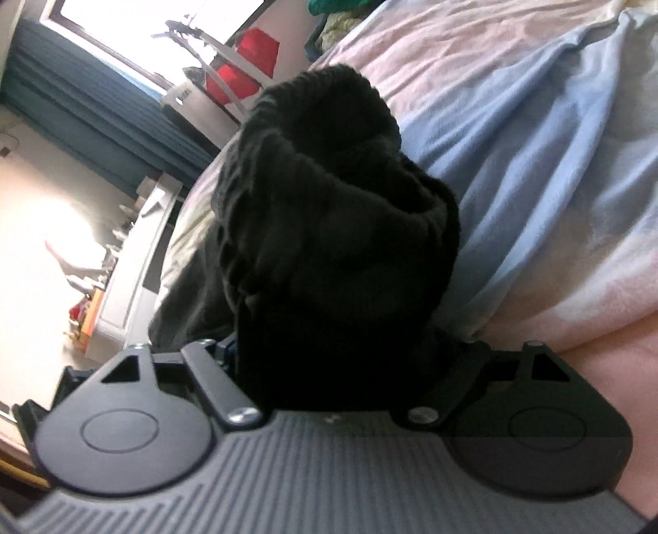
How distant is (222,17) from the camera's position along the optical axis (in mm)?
1352

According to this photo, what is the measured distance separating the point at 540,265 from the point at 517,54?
21.8 cm

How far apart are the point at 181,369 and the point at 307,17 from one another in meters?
1.847

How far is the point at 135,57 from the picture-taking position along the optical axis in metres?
1.394

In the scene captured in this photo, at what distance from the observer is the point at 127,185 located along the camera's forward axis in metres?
1.891

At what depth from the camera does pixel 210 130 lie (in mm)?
1057

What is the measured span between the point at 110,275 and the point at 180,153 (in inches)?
37.23

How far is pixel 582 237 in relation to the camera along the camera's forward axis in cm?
12.1

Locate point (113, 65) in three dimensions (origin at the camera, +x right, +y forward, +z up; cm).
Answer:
(-139.4, 125.0, 122.7)

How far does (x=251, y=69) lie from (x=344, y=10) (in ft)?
1.890

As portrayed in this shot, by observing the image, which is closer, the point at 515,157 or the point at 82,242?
the point at 515,157

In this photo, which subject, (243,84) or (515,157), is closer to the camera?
(515,157)

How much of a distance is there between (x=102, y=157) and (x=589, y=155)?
8.269 feet

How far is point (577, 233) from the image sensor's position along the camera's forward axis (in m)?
0.124

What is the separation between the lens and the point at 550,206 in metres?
0.134

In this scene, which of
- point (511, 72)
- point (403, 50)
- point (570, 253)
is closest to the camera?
point (570, 253)

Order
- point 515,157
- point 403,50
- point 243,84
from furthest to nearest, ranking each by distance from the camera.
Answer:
point 243,84 > point 403,50 > point 515,157

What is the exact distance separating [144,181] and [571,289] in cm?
225.7

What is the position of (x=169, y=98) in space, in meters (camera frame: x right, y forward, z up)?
(-0.611, 0.900, 0.597)

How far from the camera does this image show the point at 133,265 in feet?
4.373

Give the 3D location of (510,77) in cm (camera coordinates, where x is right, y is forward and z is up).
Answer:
(14.8, 19.5, 15.5)

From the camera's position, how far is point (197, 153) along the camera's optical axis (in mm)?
1817

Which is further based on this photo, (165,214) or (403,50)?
(165,214)
